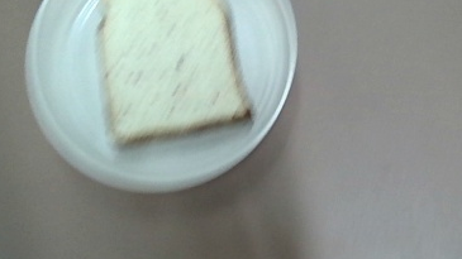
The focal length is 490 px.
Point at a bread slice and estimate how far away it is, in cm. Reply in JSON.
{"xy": [172, 76], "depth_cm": 36.3}
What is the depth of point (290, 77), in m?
0.353
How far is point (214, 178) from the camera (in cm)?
37.2
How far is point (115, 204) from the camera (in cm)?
37.3
